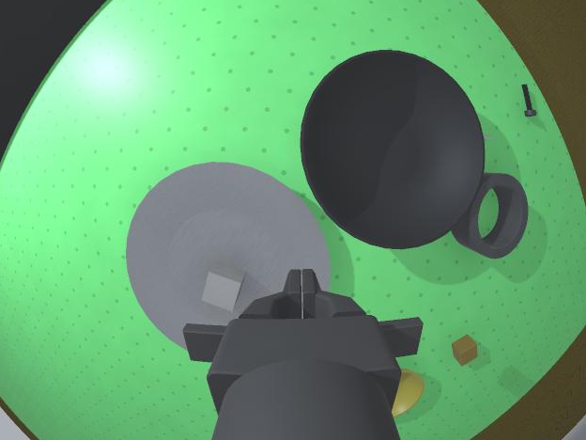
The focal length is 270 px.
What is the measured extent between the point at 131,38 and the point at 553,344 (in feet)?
2.975

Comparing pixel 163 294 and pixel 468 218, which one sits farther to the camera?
pixel 163 294

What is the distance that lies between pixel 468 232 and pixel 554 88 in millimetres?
1459

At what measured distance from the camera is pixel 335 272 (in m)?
0.310

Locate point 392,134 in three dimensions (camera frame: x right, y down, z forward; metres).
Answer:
(0.109, -0.094, 0.280)

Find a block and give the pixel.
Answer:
(223,286)

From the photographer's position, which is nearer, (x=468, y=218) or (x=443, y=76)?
(x=443, y=76)

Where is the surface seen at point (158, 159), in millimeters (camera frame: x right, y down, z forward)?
(-158, -71, 289)

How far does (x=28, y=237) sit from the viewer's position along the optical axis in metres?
0.307

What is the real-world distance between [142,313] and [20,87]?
1.517 feet

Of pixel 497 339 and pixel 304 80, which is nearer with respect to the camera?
pixel 304 80

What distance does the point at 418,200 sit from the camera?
11.12 inches

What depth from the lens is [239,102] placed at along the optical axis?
279 millimetres

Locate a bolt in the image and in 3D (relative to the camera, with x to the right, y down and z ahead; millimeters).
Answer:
(527, 102), at (329, -167, 260)

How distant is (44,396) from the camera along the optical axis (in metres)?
0.377

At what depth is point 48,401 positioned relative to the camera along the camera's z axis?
0.380 m

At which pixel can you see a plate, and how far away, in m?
[213, 231], 0.299 m

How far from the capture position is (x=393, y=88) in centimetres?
25.9

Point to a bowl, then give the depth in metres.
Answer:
(393, 149), 0.282 metres

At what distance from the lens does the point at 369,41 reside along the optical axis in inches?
10.42

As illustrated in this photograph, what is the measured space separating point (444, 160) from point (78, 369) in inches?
26.65
